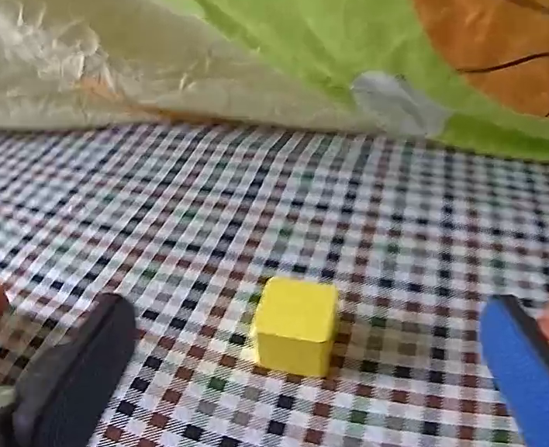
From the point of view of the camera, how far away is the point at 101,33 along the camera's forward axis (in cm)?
28.7

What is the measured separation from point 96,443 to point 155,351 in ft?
0.160

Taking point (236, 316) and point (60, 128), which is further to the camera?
point (60, 128)

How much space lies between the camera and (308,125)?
1.046ft

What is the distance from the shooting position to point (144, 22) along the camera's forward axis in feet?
0.916

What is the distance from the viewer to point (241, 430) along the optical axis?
164mm

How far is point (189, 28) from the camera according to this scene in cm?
27.6

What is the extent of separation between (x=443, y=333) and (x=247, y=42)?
19.6 centimetres

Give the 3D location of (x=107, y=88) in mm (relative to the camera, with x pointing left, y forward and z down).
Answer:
(121, 317, -93)

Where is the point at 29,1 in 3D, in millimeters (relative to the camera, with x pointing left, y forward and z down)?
(175, 276, -148)

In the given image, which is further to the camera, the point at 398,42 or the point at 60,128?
the point at 60,128

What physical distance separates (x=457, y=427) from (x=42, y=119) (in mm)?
343

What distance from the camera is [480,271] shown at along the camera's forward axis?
220 mm

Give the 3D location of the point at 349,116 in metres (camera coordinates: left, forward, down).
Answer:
(-0.049, 0.302, -0.069)

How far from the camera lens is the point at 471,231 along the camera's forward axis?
0.241 metres

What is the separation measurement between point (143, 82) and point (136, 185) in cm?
7.7

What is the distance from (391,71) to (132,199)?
16.8 centimetres

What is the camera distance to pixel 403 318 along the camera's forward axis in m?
0.202

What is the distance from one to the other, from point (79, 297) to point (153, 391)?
0.067 metres

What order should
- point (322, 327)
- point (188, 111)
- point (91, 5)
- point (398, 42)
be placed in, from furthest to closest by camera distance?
1. point (188, 111)
2. point (91, 5)
3. point (398, 42)
4. point (322, 327)

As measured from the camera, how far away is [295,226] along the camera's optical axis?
0.832ft

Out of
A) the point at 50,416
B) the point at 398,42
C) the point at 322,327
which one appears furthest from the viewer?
the point at 398,42

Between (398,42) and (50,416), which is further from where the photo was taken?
(398,42)
